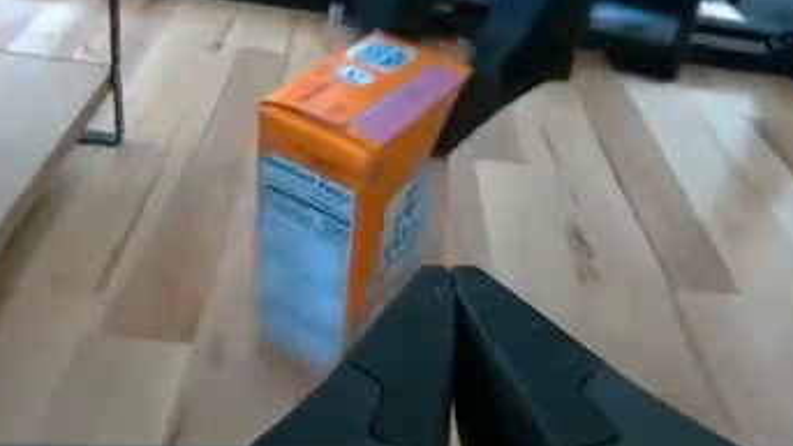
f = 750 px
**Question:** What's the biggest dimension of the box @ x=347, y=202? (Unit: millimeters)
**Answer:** 129 millimetres

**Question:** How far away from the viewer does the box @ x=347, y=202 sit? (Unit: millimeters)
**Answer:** 240 millimetres

